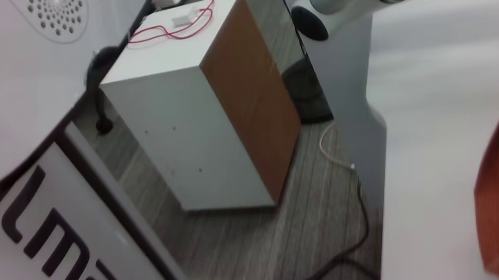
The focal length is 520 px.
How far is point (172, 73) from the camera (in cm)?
118.0
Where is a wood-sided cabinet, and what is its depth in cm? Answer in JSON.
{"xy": [217, 103], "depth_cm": 120.0}
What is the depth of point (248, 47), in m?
1.396
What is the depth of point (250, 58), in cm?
139.1
